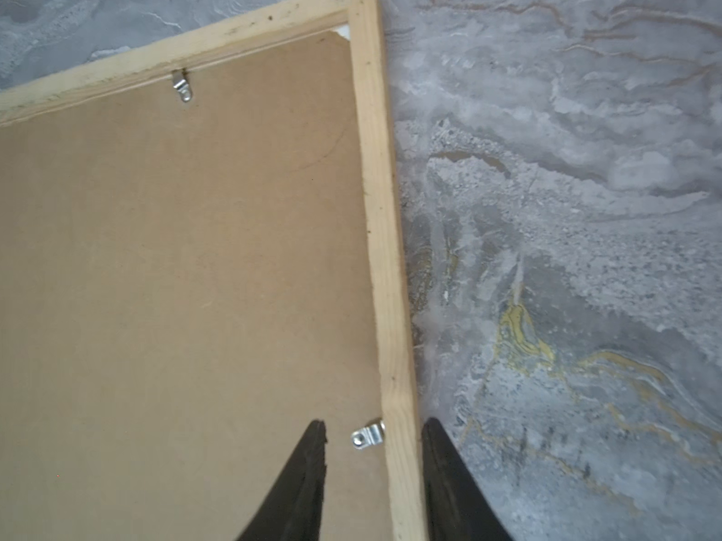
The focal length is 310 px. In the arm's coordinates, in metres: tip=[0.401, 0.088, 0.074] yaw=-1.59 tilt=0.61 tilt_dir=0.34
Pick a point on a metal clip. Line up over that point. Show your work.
Metal clip: at (178, 77)
Going straight down, the gripper lands at: (392, 393)
Offset right in the image ≈ -0.124 m
Offset up in the image ≈ 0.159 m
Image right, in the arm's axes = (cos(yaw), sin(yaw)) = (cos(-1.59), sin(-1.59)) = (-0.019, -1.000)
Image up, in the arm's axes = (-sin(yaw), cos(yaw)) = (1.000, -0.019)
Move = offset right · image right + offset up · image up = -0.124 · (-0.019, -1.000) + 0.159 · (1.000, -0.019) = (0.161, 0.121) m
Goal = tip + move = (0.401, 0.088) + (0.161, 0.121) = (0.562, 0.209) m
Length of the move = √(0.161² + 0.121²) = 0.201 m
Lined up to begin with (within 0.02 m)? 0.201 ≥ 0.02, so no
